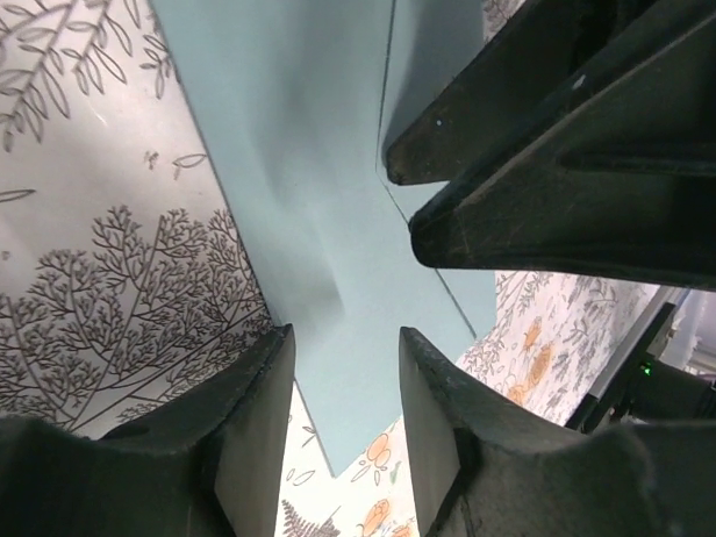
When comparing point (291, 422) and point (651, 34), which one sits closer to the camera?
point (651, 34)

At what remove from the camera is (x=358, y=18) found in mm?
135

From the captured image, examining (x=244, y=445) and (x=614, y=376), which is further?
(x=614, y=376)

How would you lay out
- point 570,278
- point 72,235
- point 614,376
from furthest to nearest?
point 614,376 → point 570,278 → point 72,235

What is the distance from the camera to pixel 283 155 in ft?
0.43

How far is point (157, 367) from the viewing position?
0.409 feet

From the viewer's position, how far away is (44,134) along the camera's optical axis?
9.2cm

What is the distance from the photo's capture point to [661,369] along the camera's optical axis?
0.49 meters

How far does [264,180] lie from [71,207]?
46 mm

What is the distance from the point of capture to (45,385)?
0.348ft

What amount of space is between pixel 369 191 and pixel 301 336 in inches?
1.99

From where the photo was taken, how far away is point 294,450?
0.567 ft

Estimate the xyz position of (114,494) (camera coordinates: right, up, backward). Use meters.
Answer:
(-0.022, -0.021, -0.044)

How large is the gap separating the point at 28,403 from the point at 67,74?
6.8 centimetres

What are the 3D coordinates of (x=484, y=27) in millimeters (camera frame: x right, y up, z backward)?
(44, 84, -175)

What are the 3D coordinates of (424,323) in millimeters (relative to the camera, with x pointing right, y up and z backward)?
(27, -23, -207)

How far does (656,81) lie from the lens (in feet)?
0.29

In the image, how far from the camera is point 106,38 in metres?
0.10

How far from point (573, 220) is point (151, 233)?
9.2cm

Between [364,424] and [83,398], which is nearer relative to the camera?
[83,398]

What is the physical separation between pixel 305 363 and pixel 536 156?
99 mm

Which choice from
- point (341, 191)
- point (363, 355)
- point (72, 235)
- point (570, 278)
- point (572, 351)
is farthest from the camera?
point (572, 351)

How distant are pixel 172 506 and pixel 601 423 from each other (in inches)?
19.34
